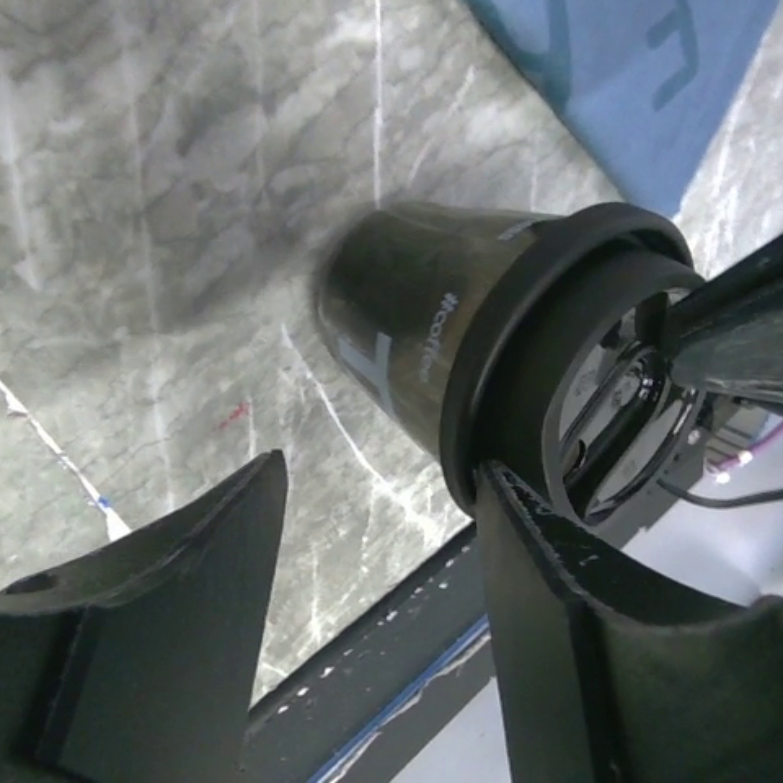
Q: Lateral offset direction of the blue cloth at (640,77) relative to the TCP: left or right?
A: Looks like right.
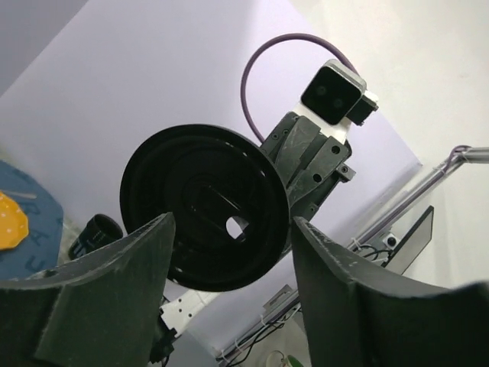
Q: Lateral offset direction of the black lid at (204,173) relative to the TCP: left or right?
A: Looks like left.
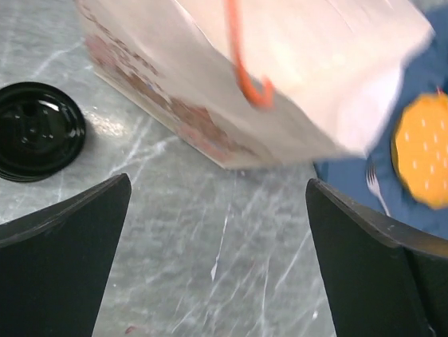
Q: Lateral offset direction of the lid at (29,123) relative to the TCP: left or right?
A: Looks like left.
